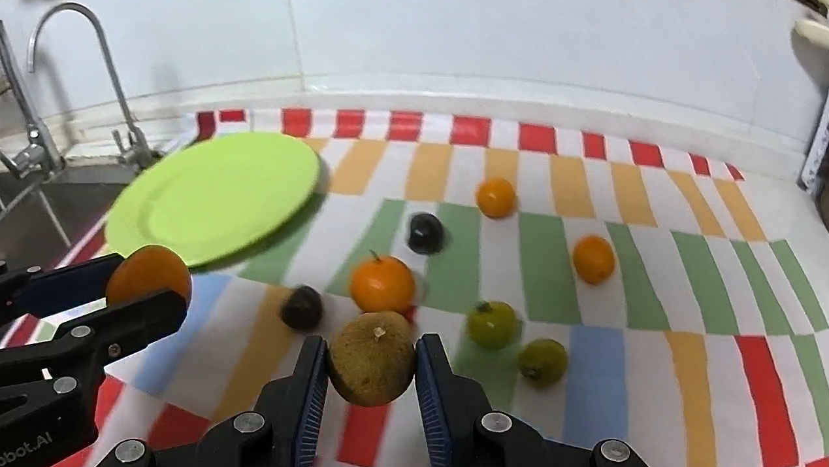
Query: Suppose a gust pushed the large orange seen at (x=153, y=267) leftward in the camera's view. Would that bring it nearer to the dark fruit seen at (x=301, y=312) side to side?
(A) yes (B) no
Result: B
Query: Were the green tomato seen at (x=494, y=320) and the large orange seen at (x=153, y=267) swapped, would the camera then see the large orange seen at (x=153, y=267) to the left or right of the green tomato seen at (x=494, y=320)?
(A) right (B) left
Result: A
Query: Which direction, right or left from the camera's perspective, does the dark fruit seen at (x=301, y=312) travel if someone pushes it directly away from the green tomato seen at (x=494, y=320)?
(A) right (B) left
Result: B
